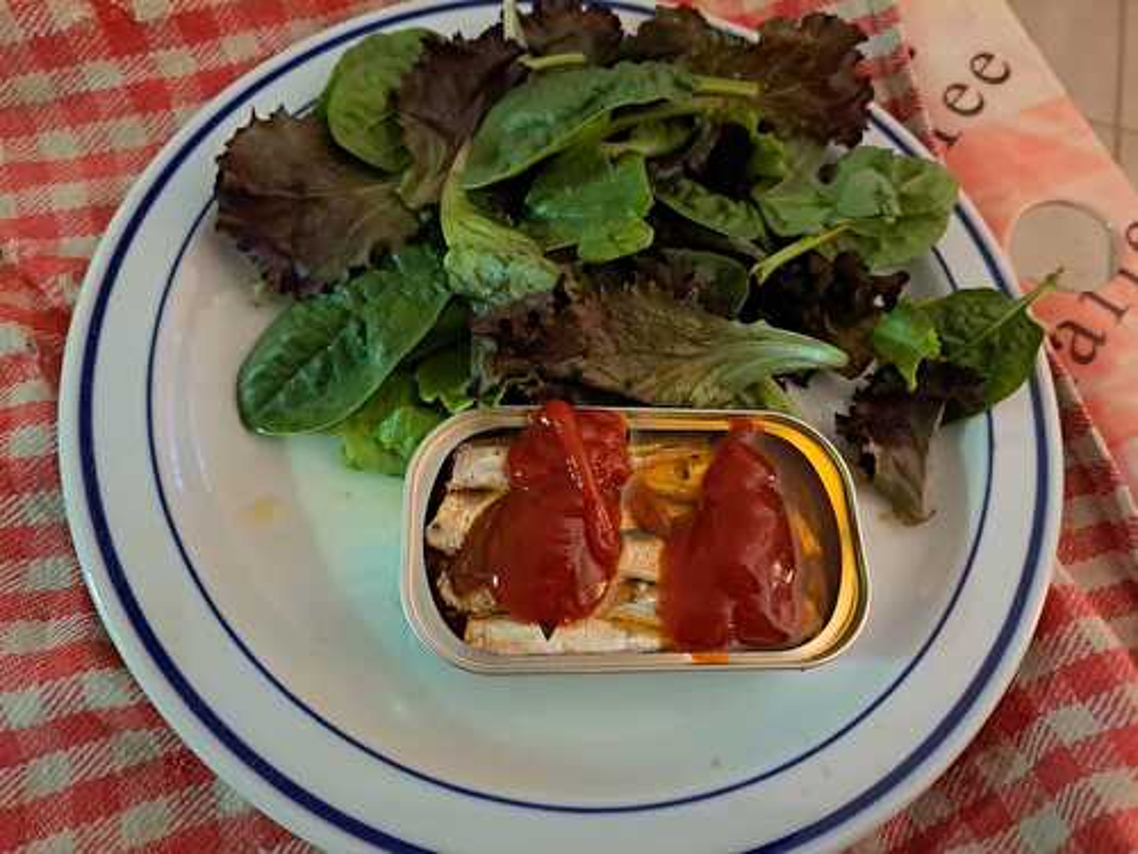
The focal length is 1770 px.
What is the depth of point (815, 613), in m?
0.398
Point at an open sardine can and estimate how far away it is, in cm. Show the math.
Position in the image: (638, 572)
Edge pixels: (406, 554), (861, 540)
Apparent size = sqrt((861 - 406)^2 + (554 - 540)^2) = 455 px
Actual size: about 10.2 cm
Distance from the camera = focal length * actual size / apparent size = 1770 * 10.2 / 455 = 39.7 cm
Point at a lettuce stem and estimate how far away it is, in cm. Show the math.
Position in the image: (727, 87)
Edge pixels: (697, 85), (759, 89)
Apparent size = sqrt((759 - 697)^2 + (89 - 85)^2) = 62 px
Actual size: about 1.6 cm
Distance from the camera = focal length * actual size / apparent size = 1770 * 1.6 / 62 = 45.7 cm
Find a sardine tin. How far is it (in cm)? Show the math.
Position in the image: (797, 481)
Edge pixels: (406, 549), (861, 540)
Apparent size = sqrt((861 - 406)^2 + (549 - 540)^2) = 455 px
Actual size: about 10.4 cm
Distance from the camera = focal length * actual size / apparent size = 1770 * 10.4 / 455 = 40.5 cm
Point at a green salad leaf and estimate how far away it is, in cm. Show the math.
Position in the image: (777, 64)
Edge pixels: (640, 26), (870, 99)
Apparent size = sqrt((870 - 640)^2 + (99 - 26)^2) = 241 px
Actual size: about 6.3 cm
Distance from the camera = focal length * actual size / apparent size = 1770 * 6.3 / 241 = 46.3 cm
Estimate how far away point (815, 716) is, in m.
0.400
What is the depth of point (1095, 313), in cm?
50.5
